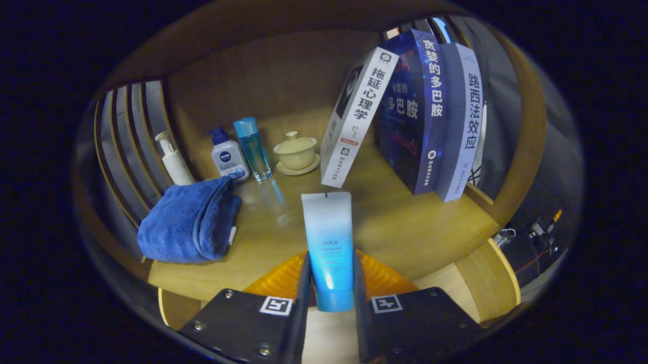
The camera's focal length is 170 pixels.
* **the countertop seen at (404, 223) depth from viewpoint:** 190 mm
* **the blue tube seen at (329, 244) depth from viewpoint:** 118 mm
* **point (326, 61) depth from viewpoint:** 288 mm
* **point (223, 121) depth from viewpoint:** 323 mm
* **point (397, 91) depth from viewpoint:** 205 mm
